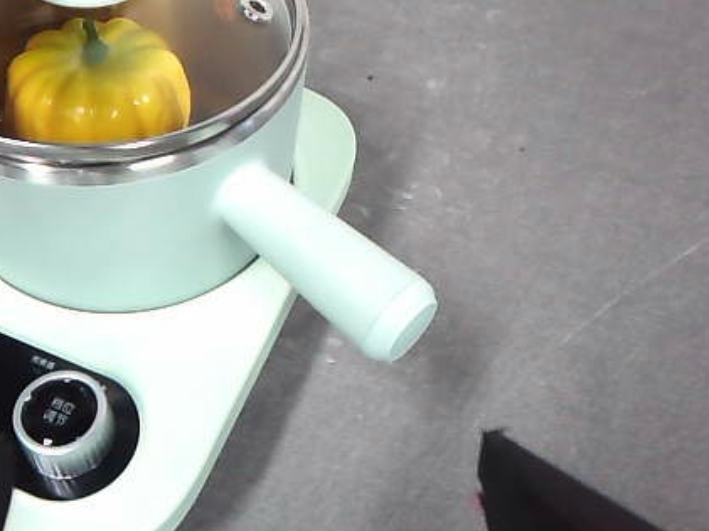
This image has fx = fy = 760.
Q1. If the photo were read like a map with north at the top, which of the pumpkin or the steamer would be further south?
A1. the steamer

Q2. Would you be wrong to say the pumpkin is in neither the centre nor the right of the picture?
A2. no

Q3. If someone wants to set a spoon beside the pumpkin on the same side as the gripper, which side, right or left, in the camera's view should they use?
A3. right

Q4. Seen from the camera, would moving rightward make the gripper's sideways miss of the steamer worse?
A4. yes

